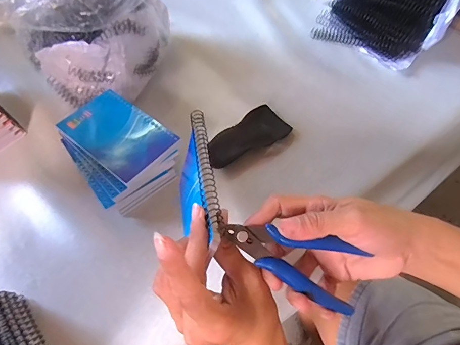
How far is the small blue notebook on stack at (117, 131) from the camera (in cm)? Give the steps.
Edges: (83, 105), (153, 162)
Actual span ≈ 10.8 cm
Apparent span = √((153 - 83)² + (162 - 105)²) = 90 px
Focal length ≈ 350 px
Depth = focal length × actual span / apparent span = 350 × 10.8 / 90 = 42.0 cm
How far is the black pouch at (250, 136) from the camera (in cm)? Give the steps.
Edges: (211, 165), (289, 124)
Actual span ≈ 11.9 cm
Apparent span = √((289 - 211)² + (165 - 124)²) = 88 px
Depth = focal length × actual span / apparent span = 350 × 11.9 / 88 = 47.3 cm
